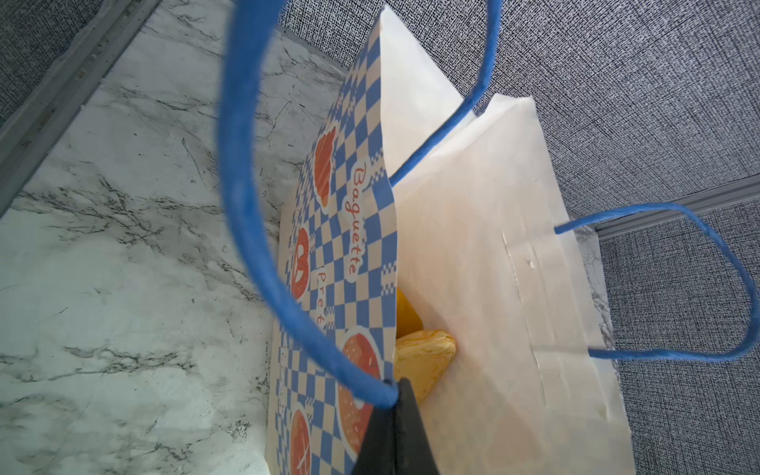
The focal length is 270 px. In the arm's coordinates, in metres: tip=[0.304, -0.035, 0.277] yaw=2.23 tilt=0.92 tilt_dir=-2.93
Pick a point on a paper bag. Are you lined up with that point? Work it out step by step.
Paper bag: at (521, 409)
Going straight down, the gripper lands at: (386, 395)
Error right in the picture ≈ 0.123 m
Error up in the picture ≈ -0.023 m
Picture right, in the arm's axes = (cos(yaw), sin(yaw)) = (cos(2.23), sin(2.23)) = (-0.612, 0.790)
Picture up, in the arm's axes = (-sin(yaw), cos(yaw)) = (-0.790, -0.612)
Move = error right · picture right + error up · picture up = 0.123 · (-0.612, 0.790) + (-0.023) · (-0.790, -0.612) = (-0.057, 0.111) m
Target = tip + move = (0.304, -0.035) + (-0.057, 0.111) = (0.247, 0.076) m
Length of the move = √((-0.057)² + 0.111²) = 0.125 m
Lined up (within 0.02 m)? 0.125 ≥ 0.02, so no
